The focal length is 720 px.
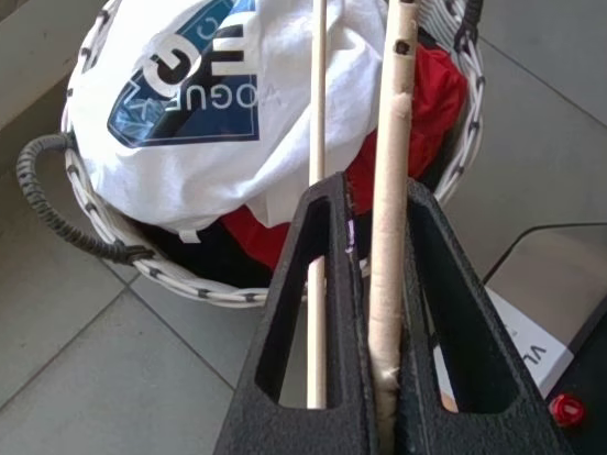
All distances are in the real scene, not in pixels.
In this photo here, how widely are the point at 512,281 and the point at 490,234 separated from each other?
294mm

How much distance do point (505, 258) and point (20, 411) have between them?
0.592 meters

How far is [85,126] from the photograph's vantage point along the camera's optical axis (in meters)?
0.592

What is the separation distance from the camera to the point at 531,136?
3.232 ft

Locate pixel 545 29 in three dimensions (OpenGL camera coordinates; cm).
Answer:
(35.2, 28.9, -104.6)

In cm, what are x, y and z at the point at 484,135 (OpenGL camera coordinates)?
(24.7, 12.6, -98.4)

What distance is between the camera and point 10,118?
2.985 ft

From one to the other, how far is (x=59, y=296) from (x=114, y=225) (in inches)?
14.28

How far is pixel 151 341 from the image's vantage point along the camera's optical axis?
889 millimetres

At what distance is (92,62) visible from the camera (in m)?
0.635

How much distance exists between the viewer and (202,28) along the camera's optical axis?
1.805 feet

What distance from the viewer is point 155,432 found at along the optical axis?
851 mm

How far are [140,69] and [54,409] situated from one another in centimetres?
49.7

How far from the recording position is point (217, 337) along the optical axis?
891 mm

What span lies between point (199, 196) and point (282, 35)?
0.133 m

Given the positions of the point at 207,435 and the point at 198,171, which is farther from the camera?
the point at 207,435

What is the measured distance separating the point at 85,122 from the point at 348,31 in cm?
22.7

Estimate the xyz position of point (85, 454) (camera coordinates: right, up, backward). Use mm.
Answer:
(-256, -266, -842)

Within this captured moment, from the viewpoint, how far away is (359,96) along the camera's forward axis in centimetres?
53.5
